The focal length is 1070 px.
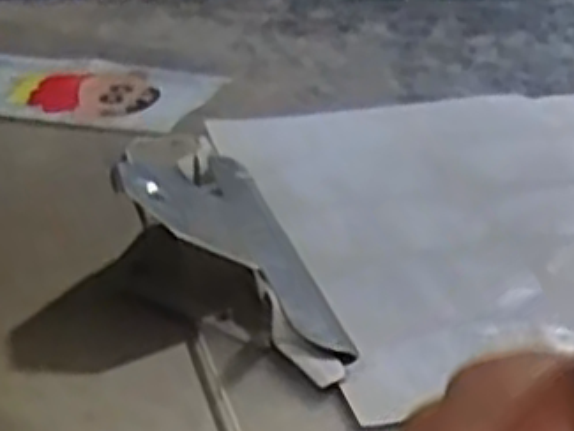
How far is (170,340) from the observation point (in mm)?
333

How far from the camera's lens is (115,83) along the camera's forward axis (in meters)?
0.523

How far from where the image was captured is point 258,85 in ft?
1.757

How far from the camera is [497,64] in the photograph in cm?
57.1

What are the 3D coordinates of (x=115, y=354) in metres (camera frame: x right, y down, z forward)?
(-0.053, 0.043, 0.328)

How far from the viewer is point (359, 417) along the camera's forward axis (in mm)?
303

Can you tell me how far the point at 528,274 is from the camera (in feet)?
1.212

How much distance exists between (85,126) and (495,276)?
8.03 inches

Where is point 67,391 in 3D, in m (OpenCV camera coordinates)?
(-0.064, 0.052, 0.311)

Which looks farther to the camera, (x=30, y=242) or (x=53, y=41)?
(x=53, y=41)

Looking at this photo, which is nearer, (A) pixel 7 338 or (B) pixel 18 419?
(B) pixel 18 419

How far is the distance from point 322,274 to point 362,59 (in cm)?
24.5

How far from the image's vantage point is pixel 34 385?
12.34 inches

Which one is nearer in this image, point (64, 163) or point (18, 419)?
point (18, 419)

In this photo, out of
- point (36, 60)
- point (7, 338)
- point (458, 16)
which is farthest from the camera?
point (458, 16)

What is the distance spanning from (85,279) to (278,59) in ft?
0.785

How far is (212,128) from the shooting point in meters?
0.471

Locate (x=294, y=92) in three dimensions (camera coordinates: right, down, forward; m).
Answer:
(0.003, -0.060, 0.523)

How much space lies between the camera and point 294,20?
2.093ft

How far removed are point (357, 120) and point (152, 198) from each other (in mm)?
162

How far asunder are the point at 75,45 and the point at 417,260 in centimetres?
27.8

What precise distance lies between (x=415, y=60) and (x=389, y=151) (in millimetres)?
126

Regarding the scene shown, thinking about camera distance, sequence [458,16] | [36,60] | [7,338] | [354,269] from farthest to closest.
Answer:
[458,16] → [36,60] → [354,269] → [7,338]
